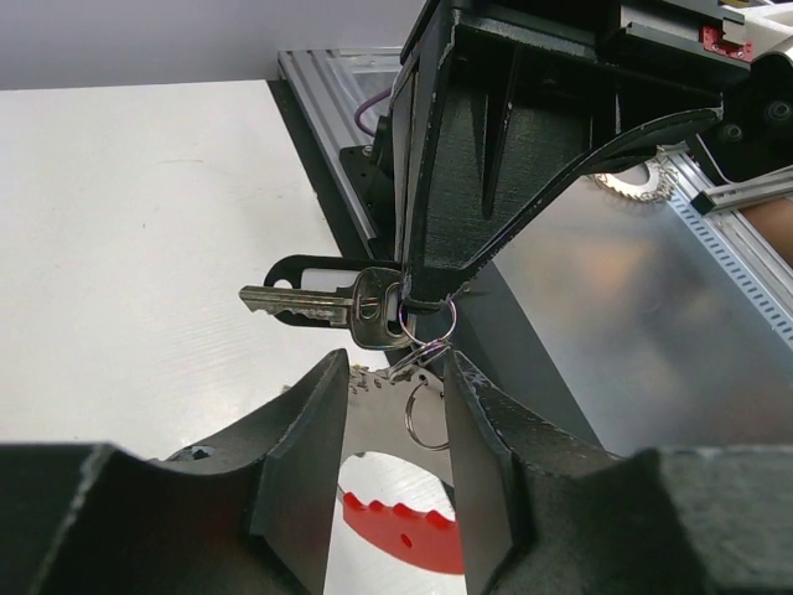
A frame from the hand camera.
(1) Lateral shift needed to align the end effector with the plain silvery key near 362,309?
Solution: Left: 0.009 m
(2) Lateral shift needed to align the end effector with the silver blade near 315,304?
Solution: Left: 0.023 m
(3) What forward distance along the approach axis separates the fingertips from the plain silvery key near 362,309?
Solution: Approx. 0.009 m
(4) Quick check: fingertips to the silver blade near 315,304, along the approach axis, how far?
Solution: Approx. 0.010 m
